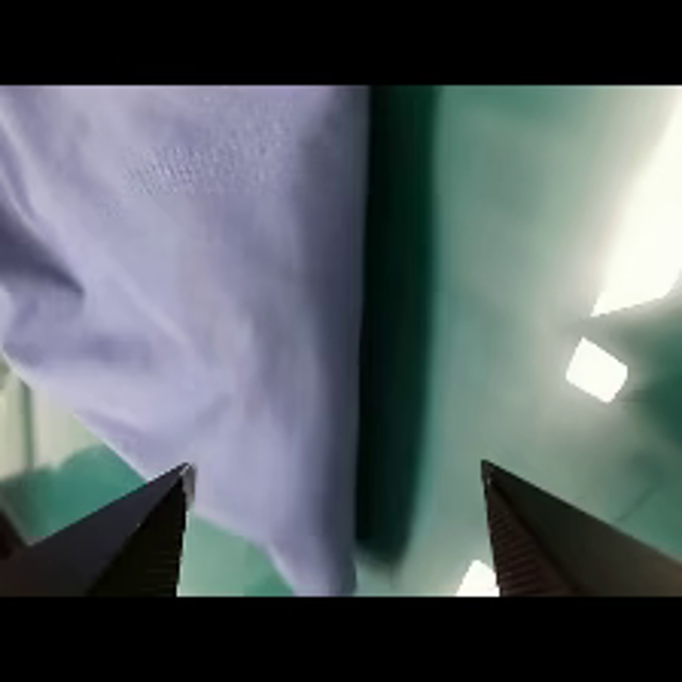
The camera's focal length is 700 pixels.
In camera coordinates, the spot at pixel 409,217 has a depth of 18.7 cm.
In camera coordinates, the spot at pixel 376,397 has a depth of 21.6 cm.
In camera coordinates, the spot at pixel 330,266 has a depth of 19.0 cm.
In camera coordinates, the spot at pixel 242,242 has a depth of 20.8 cm.
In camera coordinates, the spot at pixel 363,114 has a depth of 17.6 cm.
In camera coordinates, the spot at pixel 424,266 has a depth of 18.7 cm.
